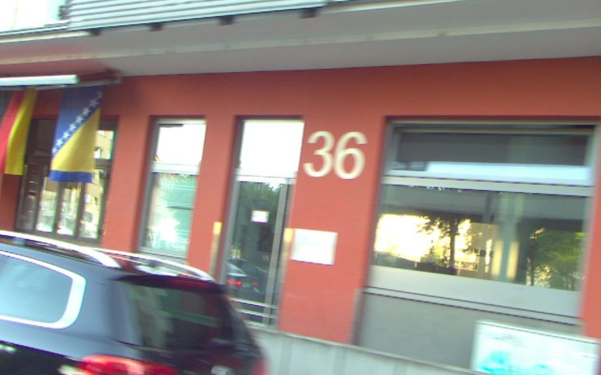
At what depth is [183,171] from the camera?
915 centimetres

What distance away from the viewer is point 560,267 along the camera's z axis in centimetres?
637

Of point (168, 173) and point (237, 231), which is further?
point (168, 173)

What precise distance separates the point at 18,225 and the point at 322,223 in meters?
6.48

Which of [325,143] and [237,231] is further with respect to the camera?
[237,231]

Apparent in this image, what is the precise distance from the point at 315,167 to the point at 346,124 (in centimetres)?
65

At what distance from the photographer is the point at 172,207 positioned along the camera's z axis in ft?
30.4

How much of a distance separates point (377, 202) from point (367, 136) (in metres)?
0.79

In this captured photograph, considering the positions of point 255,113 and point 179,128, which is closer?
point 255,113

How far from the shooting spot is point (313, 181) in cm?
785

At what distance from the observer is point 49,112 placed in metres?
10.7

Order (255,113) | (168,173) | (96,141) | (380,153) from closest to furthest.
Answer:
(380,153) < (255,113) < (168,173) < (96,141)

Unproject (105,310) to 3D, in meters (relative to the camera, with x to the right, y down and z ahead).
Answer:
(-1.03, 0.62, 3.17)

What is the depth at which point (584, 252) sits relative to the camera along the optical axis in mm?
6187

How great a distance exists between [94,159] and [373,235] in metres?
5.02

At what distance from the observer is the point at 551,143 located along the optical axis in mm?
6918

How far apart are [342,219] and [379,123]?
1.20 m

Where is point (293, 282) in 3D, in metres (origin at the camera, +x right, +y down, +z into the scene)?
(-0.09, 1.17, 7.76)

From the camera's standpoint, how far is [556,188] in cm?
653

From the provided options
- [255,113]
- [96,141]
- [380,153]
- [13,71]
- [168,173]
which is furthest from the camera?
[13,71]

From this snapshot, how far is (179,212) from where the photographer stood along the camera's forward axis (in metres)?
9.15

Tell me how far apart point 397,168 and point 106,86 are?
4935 mm

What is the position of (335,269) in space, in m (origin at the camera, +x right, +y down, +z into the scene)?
(0.43, 0.98, 7.48)
